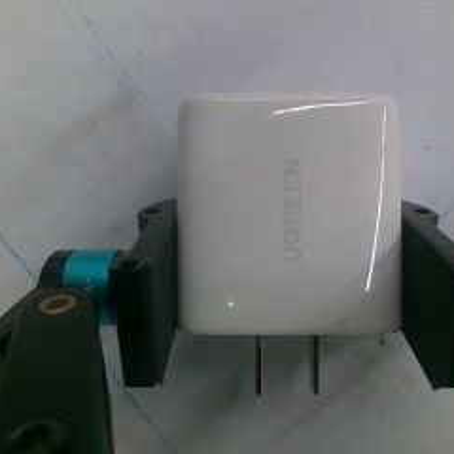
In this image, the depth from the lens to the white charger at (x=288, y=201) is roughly 8 cm.
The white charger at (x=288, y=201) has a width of 4 cm.
